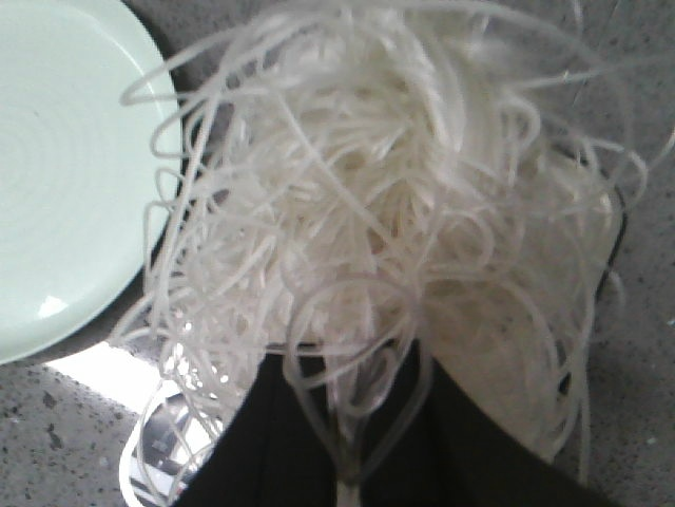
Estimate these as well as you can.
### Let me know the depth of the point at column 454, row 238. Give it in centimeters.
~14.0 centimeters.

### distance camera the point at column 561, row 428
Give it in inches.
~8.8 inches.

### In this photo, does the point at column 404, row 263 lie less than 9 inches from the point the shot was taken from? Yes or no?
Yes.

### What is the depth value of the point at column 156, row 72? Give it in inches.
~9.0 inches.

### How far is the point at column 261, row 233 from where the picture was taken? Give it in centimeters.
~14.7 centimeters.

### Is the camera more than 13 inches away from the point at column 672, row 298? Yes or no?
No.

